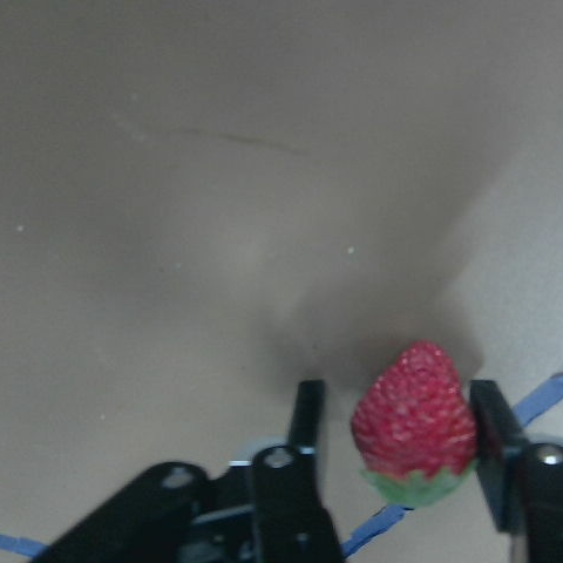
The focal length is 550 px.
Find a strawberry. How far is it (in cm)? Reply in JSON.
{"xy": [413, 422], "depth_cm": 12.9}
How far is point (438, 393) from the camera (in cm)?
13.1
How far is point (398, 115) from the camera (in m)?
0.108
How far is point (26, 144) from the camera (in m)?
0.108
